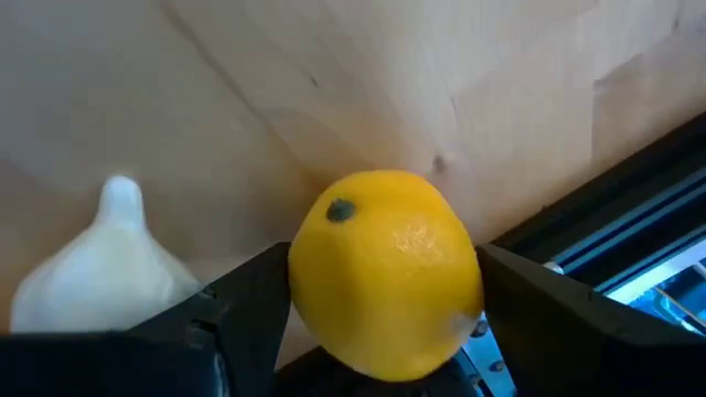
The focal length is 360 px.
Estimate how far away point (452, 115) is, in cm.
9.5
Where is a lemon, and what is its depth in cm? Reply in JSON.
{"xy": [384, 271], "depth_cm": 7.9}
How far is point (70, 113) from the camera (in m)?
0.070
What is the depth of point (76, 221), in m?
0.083
